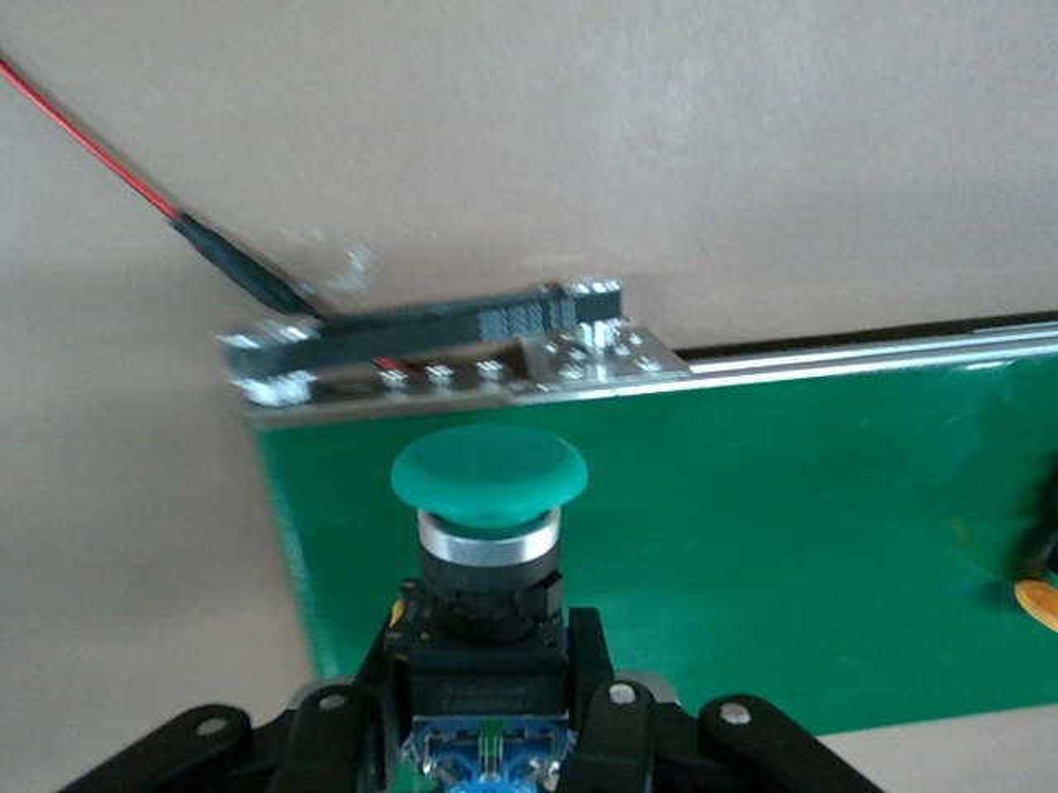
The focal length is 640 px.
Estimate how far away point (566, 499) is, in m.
0.128
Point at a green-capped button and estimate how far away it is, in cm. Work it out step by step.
Pixel: (486, 478)
Edge pixels: (390, 480), (586, 480)
Size in pixels = 586 - 390 = 196 px
True size ≈ 3.9 cm
Distance from the camera = focal length × true size / size in pixels = 640 × 3.9 / 196 = 12.7 cm
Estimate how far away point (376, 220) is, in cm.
23.4
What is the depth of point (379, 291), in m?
0.243
